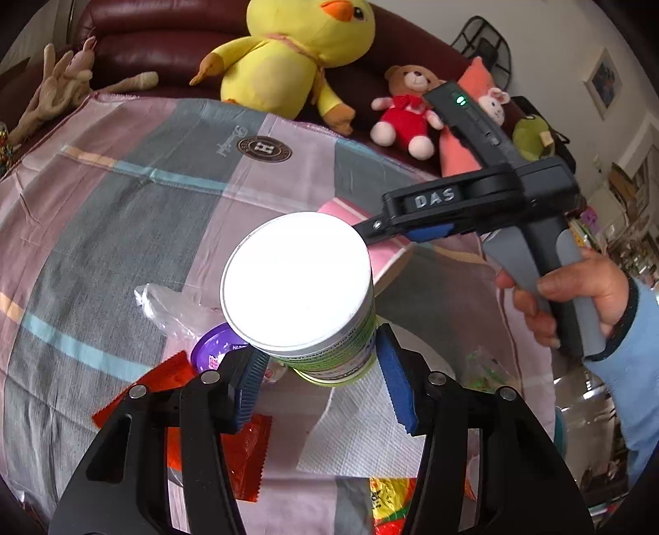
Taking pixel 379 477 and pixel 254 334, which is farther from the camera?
pixel 379 477

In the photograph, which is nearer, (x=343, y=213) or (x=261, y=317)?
(x=261, y=317)

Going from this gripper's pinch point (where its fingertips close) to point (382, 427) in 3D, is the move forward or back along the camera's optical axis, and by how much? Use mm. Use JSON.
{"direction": "forward", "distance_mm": 32}

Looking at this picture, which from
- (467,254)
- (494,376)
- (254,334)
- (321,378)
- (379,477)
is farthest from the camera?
(467,254)

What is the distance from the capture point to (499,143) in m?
0.11

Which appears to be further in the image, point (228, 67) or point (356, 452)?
point (228, 67)

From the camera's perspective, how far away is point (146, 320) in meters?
0.16

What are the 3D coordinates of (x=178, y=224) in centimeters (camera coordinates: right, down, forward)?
(-13.7, -4.1, 21.2)

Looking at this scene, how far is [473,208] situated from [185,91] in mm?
642

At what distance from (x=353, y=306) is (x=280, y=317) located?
0.071 feet

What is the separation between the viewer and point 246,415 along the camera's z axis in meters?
0.07

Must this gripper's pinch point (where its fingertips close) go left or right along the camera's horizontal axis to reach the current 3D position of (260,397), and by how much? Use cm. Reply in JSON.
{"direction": "left", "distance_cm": 4.3}

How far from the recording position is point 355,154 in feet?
1.38

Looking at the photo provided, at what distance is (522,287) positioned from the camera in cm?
13.0

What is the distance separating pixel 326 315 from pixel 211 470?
0.05 metres

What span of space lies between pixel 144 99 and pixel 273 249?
1.510 feet

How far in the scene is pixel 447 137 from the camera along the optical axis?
2.084 ft

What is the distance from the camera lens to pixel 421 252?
0.32 m

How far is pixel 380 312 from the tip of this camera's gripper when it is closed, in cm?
12.5

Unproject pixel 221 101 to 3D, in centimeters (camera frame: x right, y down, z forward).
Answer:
(-16.7, -27.8, 33.3)

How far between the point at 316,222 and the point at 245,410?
0.224 feet

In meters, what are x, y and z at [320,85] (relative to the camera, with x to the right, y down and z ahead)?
(-0.003, -0.437, 0.494)

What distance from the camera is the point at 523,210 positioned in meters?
0.11

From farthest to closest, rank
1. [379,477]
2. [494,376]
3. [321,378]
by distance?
[494,376] → [379,477] → [321,378]

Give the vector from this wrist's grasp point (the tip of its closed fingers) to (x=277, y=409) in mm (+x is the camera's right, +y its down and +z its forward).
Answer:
(-31, 65, 27)

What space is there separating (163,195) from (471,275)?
1.388 feet

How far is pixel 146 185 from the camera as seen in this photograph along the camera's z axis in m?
0.22
